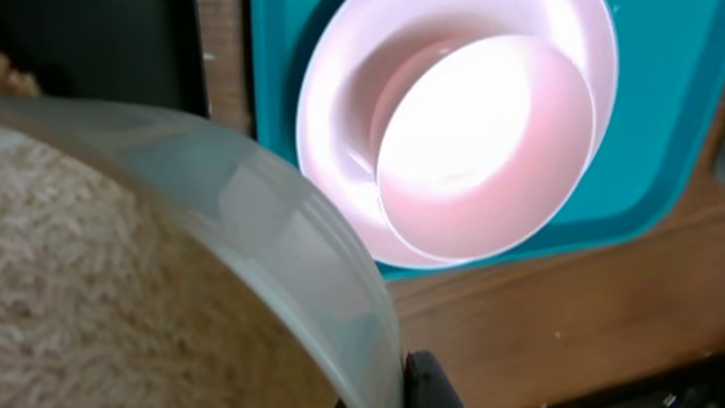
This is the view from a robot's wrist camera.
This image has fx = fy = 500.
Q: How far does the camera sit from pixel (543, 388), in centimeters? Leave out the unit.
A: 45.2
Q: how far pixel (543, 388) from pixel (507, 11)
In centimeters, please. Leave out the unit.
A: 34.7
Q: depth of pixel (399, 53)
In centimeters, please. Leave out the unit.
A: 24.8
